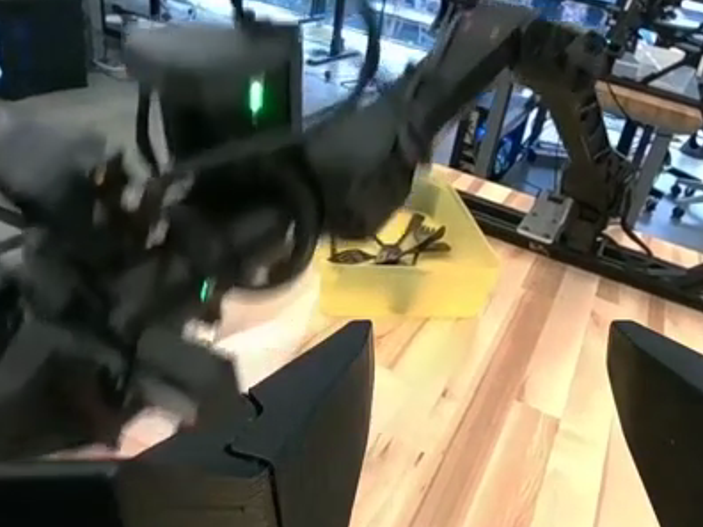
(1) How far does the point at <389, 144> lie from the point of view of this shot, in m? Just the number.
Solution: 0.337
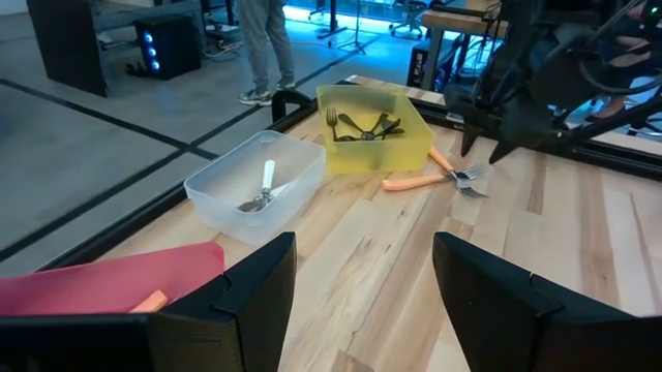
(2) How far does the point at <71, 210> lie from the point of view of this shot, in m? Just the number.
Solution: 1.678
